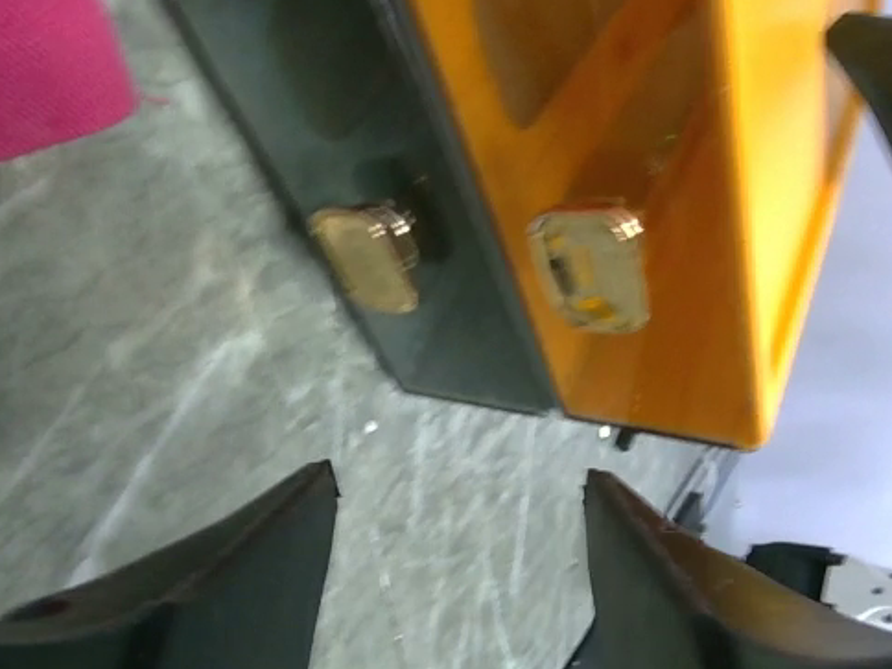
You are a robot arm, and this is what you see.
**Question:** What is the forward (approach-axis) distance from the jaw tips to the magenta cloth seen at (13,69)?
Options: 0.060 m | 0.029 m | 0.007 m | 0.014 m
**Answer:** 0.060 m

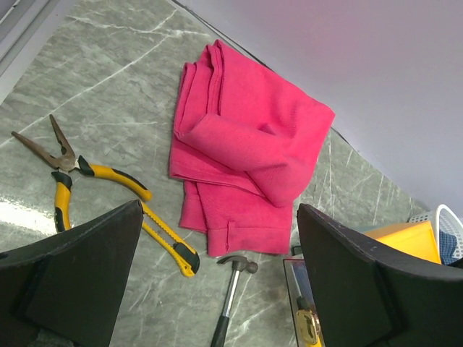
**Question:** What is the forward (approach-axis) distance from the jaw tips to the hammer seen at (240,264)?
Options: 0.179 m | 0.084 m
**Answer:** 0.084 m

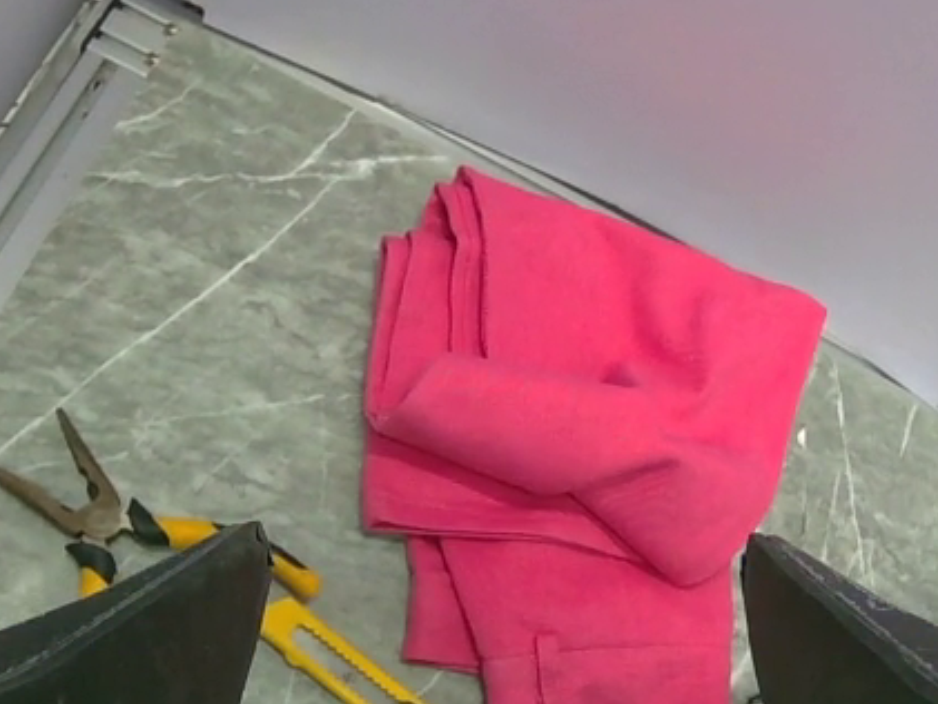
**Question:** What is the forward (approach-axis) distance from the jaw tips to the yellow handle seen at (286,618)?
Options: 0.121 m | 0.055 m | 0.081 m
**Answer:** 0.121 m

